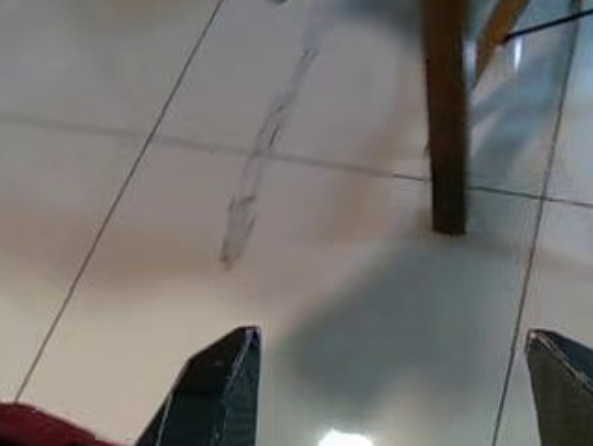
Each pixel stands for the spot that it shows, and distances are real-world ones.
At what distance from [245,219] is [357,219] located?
14.8cm

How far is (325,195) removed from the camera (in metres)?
0.998

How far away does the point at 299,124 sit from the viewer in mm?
1073

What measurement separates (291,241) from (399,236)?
0.137m

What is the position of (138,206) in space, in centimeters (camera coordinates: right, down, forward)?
(-21.4, -2.3, 104.7)

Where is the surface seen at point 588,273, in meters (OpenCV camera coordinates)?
(0.339, 0.058, 0.868)

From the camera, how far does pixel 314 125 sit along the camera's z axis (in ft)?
3.496

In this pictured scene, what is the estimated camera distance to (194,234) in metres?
1.004

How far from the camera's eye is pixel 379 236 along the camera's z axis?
0.949 m

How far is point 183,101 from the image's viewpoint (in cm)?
113.8

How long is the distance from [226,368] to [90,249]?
3.168 ft

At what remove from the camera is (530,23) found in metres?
1.094

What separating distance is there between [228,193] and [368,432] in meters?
0.379

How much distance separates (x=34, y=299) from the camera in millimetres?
993

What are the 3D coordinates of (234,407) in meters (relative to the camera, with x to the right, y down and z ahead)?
(-0.007, 0.022, 0.089)

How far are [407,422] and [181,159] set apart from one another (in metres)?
0.489

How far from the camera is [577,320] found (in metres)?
0.842

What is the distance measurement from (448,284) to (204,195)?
0.354m
